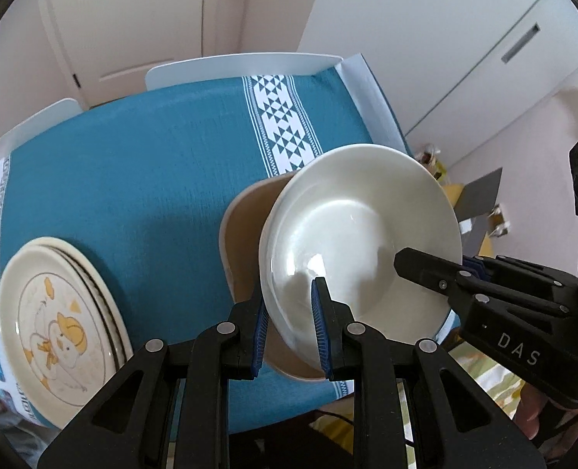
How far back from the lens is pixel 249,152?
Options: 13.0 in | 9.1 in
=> 9.1 in
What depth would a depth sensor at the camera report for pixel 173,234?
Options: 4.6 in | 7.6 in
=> 7.6 in
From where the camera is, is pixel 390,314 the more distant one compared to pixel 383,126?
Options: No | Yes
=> No
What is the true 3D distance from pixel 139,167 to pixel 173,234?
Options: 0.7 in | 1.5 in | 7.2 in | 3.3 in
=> 3.3 in
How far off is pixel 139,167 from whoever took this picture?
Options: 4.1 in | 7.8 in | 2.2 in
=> 7.8 in
